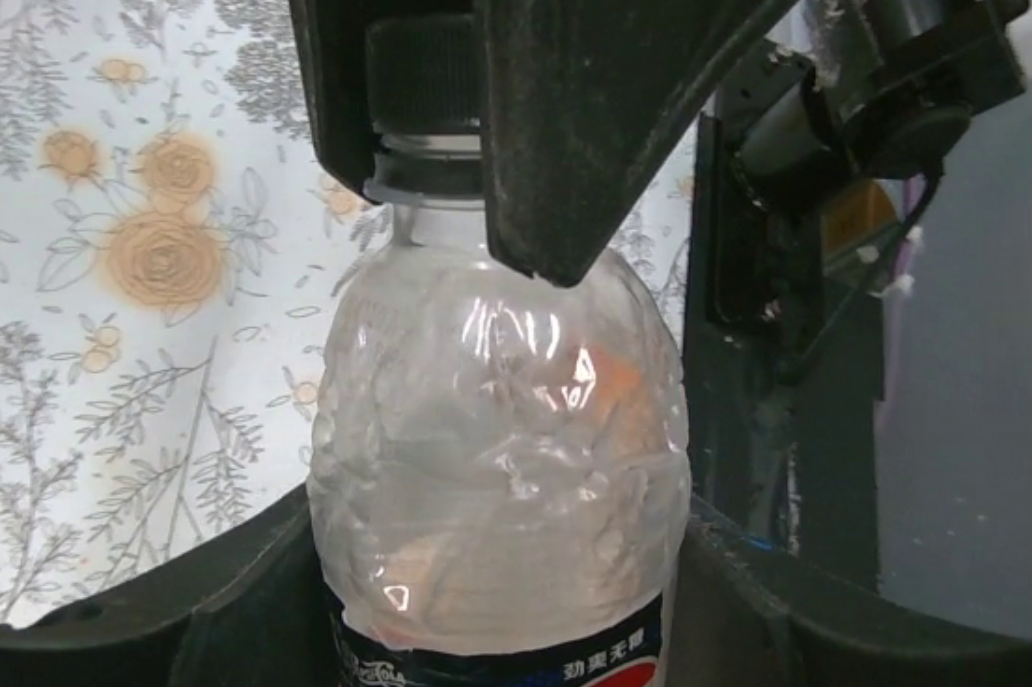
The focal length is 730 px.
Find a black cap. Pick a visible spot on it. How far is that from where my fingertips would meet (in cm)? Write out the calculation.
Where the fingertips would meet: at (499, 482), depth ≈ 14.9 cm
Black cap: at (422, 68), depth ≈ 7.8 cm
Forward = object depth − fingertip depth = 7.8 − 14.9 = -7.1 cm
Right of the fingertips ≈ -0.8 cm
Down from the fingertips ≈ -5.3 cm
Straight-line distance = √(forward² + right² + down²) = √((-7.1)² + (-0.8)² + (-5.3)²) = 8.9 cm
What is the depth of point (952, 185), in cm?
47.9
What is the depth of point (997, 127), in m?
0.515
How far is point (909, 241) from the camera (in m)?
0.444
